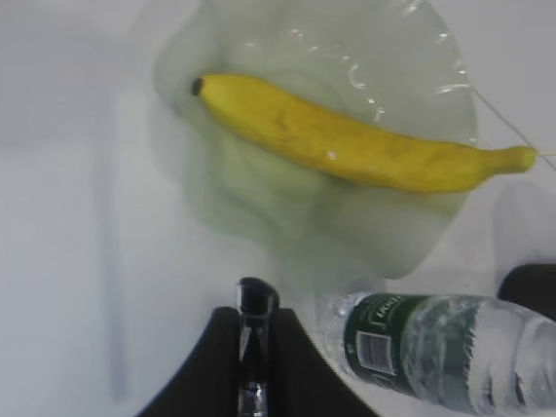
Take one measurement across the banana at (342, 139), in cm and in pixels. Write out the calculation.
Real size ≈ 17.7 cm
Edges: (204, 104), (491, 177)
Size in pixels = √((491 − 204)² + (177 − 104)²) = 296 px
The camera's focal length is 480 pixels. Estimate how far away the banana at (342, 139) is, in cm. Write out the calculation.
Distance from the camera = focal length × real size / size in pixels = 480 × 17.7 / 296 = 28.7 cm
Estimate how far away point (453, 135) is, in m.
0.33
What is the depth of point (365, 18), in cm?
32.5
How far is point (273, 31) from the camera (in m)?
0.32
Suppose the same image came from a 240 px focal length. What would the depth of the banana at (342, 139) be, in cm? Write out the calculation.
Distance from the camera = focal length × real size / size in pixels = 240 × 17.7 / 296 = 14.4 cm
